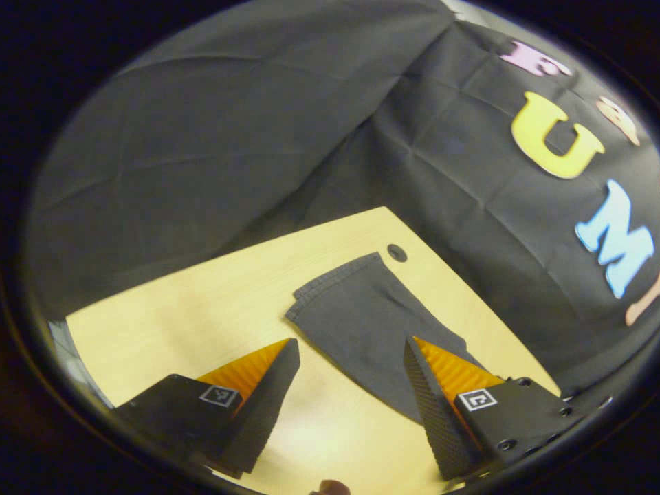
Depth to the cuffs at (335,275), please. Tell me briefly.
The camera is 416 mm from the cuffs at (335,275).
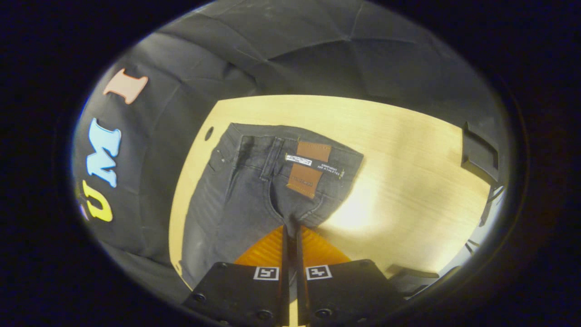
Depth to point (374,80), please. Tell me briefly.
The camera is 368 mm from point (374,80).
